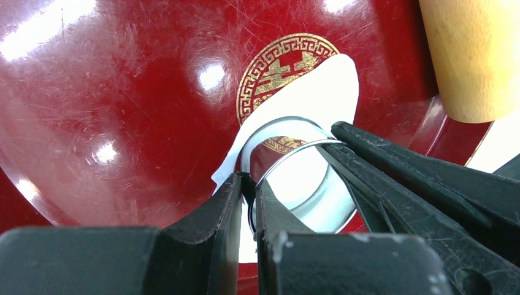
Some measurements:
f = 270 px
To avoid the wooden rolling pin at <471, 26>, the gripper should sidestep left.
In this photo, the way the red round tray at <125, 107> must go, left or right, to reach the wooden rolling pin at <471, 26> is right.
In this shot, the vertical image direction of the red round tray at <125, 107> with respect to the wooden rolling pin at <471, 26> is down.
